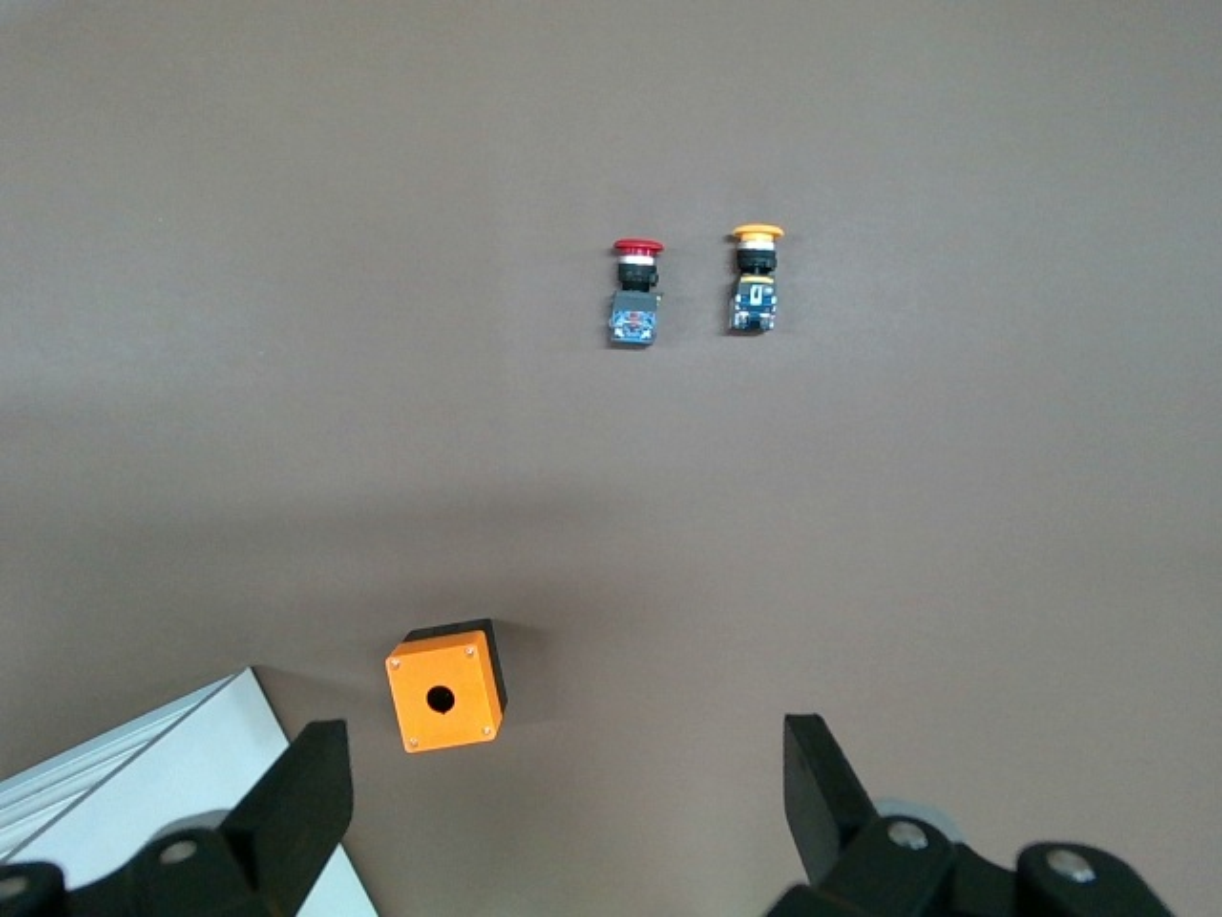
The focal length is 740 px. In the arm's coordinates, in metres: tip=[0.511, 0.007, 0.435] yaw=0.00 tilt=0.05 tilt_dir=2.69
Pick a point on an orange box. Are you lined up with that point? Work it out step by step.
Orange box: pixel (447, 686)
Where the gripper would land: (620, 483)
Offset right in the picture ≈ -0.131 m
Offset up in the picture ≈ -0.148 m
Picture right, in the arm's axes = (cos(yaw), sin(yaw)) = (cos(0.00), sin(0.00)) = (1.000, 0.000)
Picture up, in the arm's axes = (-sin(yaw), cos(yaw)) = (0.000, 1.000)
Move = offset right × picture right + offset up × picture up = -0.131 × (1.000, 0.000) + (-0.148) × (0.000, 1.000) = (-0.131, -0.148) m
New position = tip + move = (0.511, 0.007) + (-0.131, -0.148) = (0.380, -0.141) m
Length of the move = √((-0.131)² + (-0.148)²) = 0.198 m
Lined up (within 0.02 m)? 0.198 ≥ 0.02, so no
